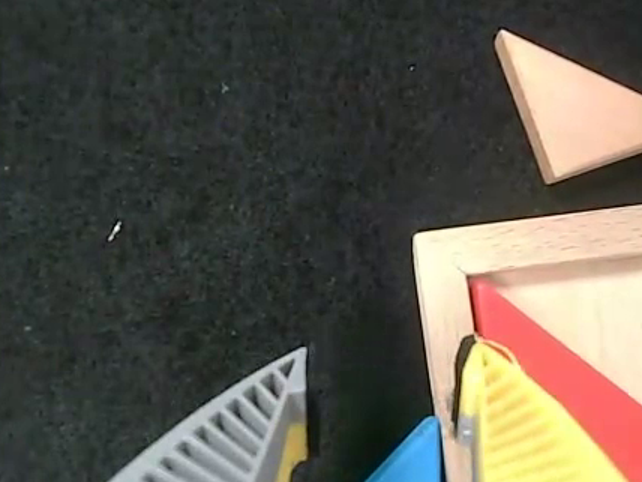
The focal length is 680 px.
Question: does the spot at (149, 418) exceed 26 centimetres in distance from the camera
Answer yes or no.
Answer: no

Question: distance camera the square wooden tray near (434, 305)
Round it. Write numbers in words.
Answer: fourteen centimetres

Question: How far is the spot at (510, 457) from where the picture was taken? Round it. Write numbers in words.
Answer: ten centimetres

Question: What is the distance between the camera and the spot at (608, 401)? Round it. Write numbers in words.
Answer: thirteen centimetres

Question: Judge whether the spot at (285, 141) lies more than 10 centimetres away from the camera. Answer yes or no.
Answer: yes

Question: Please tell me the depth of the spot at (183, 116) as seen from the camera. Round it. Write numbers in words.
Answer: sixteen centimetres

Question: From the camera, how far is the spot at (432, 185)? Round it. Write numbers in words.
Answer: fifteen centimetres

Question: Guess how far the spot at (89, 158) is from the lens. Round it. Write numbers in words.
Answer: sixteen centimetres

